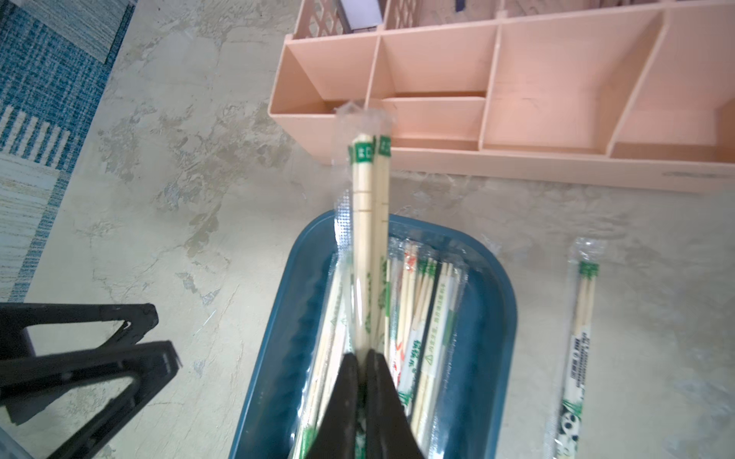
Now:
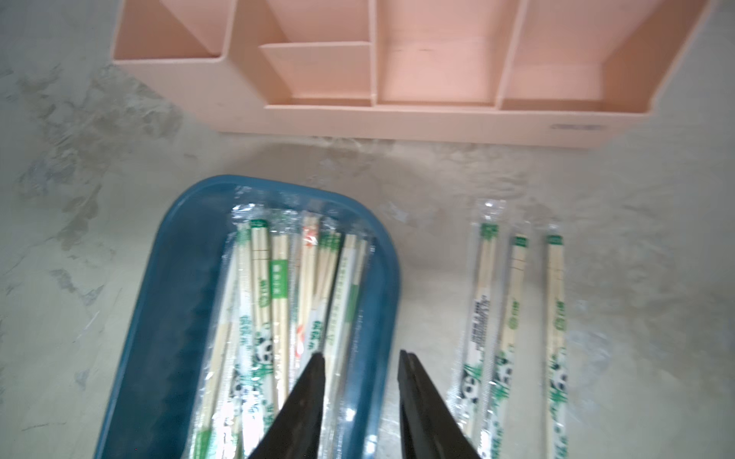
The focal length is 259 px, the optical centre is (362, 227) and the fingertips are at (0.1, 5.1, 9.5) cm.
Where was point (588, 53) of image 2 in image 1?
[701, 100]
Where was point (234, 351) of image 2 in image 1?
[337, 359]
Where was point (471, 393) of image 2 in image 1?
[570, 429]
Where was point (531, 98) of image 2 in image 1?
[637, 143]
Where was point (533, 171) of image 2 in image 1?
[636, 213]
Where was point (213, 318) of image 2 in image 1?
[317, 328]
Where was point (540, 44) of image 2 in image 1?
[650, 92]
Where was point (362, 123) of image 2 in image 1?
[462, 162]
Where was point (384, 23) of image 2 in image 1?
[496, 80]
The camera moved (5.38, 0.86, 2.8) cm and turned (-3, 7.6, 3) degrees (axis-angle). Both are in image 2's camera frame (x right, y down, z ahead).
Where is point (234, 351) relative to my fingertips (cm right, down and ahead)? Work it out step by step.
Match in image 1: (337, 359)
Lens distortion: small
Corrected for the turn = (337, 359) rotated by (3, -7.6, -3) degrees = (309, 347)
Shift in x = 309 - 234 = 75 px
Pixels from centre = 309 - 362 = -53 px
Depth = (focal length × move right - pixels from centre × move ahead) / shift = (259 × 5.38 - (-53) × 2.8) / 75 = (1393.42 - (-148.4)) / 75 = 1541.82 / 75 = 20.6 cm
Right of the camera ≈ -10.2 cm
Down from the camera ≈ 9.2 cm
Offset = (right, down, depth) - fingertips = (-10.2, 9.2, 20.6) - (0.1, 5.1, 9.5) = (-10.3, 4.1, 11.1) cm
If I closed now, would that point be between the fingertips? no
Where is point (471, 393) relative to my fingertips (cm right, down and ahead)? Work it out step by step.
Match in image 1: (570, 429)
Lens distortion: small
Corrected for the turn = (570, 429) rotated by (3, -7.6, -3) degrees = (521, 383)
Shift in x = 521 - 471 = 50 px
Pixels from centre = 521 - 362 = 159 px
Depth = (focal length × move right - pixels from centre × move ahead) / shift = (259 × 5.38 - 159 × 2.8) / 50 = (1393.42 - 445.2) / 50 = 948.22 / 50 = 19.0 cm
Right of the camera ≈ 8.0 cm
Down from the camera ≈ 11.4 cm
Offset = (right, down, depth) - fingertips = (8.0, 11.4, 19.0) - (0.1, 5.1, 9.5) = (7.9, 6.3, 9.5) cm
If I closed now, would that point be between the fingertips? no
